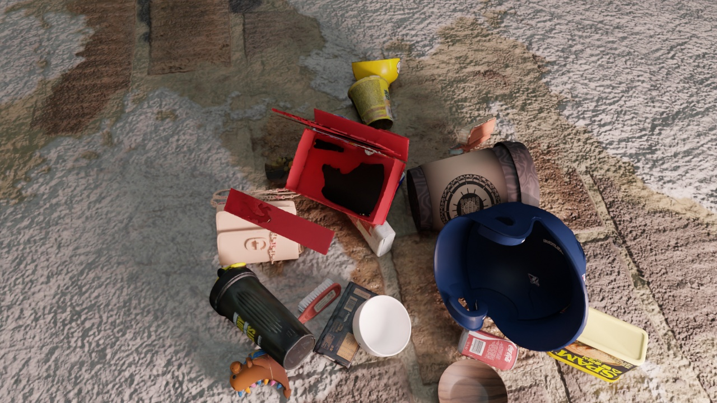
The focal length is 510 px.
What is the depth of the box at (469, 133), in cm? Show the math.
Endpoints: (449, 150), (495, 122)
Actual size ≈ 11.9 cm
Apparent size = √((495 − 449)² + (150 − 122)²) = 54 px
Depth = focal length × actual size / apparent size = 510 × 11.9 / 54 = 112.4 cm
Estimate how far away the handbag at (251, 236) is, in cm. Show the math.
Endpoints: (217, 248), (304, 248)
Actual size ≈ 17.6 cm
Apparent size = 304 − 217 = 87 px
Depth = focal length × actual size / apparent size = 510 × 17.6 / 87 = 103.2 cm
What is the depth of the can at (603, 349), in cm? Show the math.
Endpoints: (547, 354), (647, 334)
Actual size ≈ 17.9 cm
Apparent size = √((647 − 547)² + (354 − 334)²) = 102 px
Depth = focal length × actual size / apparent size = 510 × 17.9 / 102 = 89.5 cm
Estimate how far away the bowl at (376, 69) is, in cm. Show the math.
Endpoints: (353, 72), (399, 68)
Actual size ≈ 11.3 cm
Apparent size = √((399 − 353)² + (72 − 68)²) = 46 px
Depth = focal length × actual size / apparent size = 510 × 11.3 / 46 = 125.3 cm
